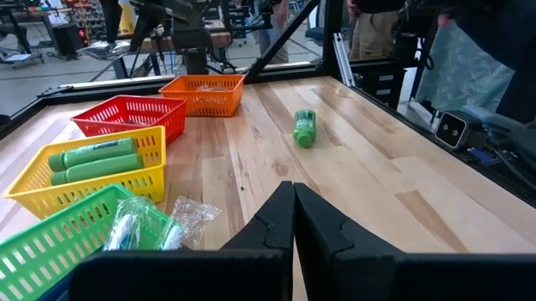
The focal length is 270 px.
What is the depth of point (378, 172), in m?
0.42
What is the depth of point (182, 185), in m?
0.42
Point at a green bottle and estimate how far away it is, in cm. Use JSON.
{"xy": [304, 134], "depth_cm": 49.1}
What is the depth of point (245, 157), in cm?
48.3
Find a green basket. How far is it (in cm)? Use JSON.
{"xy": [42, 253], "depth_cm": 27.1}
